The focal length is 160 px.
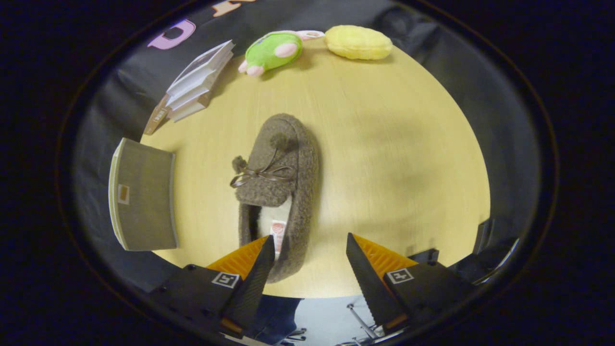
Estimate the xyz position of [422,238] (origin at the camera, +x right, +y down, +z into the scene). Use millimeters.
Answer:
(173, 107, 186)

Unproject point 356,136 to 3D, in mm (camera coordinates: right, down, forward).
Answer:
(70, -78, 233)

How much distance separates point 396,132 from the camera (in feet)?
0.735

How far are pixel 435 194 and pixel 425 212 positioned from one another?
3.8cm

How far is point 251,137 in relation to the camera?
263 mm

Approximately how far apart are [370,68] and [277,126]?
28.5 centimetres

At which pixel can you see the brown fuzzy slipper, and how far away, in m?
[281,187], 0.154 m

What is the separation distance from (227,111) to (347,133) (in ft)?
0.891

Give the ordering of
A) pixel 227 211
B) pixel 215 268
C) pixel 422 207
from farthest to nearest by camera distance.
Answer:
pixel 227 211 → pixel 422 207 → pixel 215 268

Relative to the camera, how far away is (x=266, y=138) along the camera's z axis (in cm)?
18.3

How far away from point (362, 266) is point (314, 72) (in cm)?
39.0

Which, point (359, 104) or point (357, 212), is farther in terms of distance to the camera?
point (359, 104)

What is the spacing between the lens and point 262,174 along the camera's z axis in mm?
157

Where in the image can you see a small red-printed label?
(277, 229)

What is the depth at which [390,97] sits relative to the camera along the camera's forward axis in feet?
0.776

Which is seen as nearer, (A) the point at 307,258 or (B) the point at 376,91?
(A) the point at 307,258

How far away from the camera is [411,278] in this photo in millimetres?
55

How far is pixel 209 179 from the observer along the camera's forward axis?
0.261 m

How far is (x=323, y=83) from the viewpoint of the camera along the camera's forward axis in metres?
0.264
